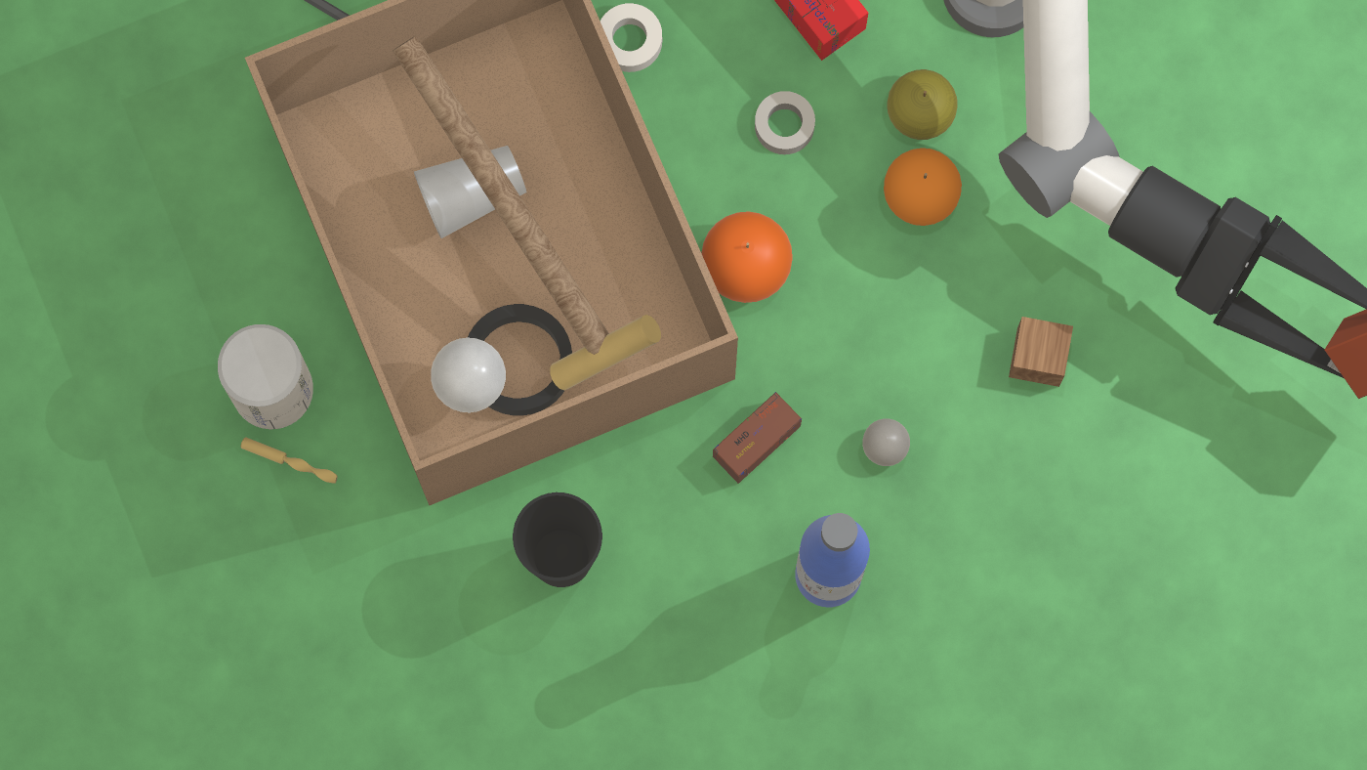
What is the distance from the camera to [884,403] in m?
3.23

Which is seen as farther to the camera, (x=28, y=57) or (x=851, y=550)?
(x=28, y=57)

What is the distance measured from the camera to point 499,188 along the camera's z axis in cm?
312.7

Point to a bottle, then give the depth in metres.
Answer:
(832, 560), 3.022 metres

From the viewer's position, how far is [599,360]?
3156 millimetres

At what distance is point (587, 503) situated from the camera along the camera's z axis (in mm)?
3096

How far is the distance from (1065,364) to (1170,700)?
31.3 cm

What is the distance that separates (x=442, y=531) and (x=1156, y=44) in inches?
31.48

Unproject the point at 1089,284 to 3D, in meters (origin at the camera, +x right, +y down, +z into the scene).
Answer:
(0.371, -0.092, 3.253)

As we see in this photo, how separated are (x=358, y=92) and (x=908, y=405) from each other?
0.58m

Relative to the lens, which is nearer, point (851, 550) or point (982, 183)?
point (851, 550)

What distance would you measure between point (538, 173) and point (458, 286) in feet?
0.42

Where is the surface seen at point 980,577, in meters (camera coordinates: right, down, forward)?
(0.267, 0.173, 3.196)

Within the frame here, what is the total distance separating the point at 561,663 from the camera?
3.18 metres

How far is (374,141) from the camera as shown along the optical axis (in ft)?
10.75

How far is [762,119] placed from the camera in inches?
128.57

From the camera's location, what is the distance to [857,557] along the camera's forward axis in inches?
119.54

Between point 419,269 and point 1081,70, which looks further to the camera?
point 419,269
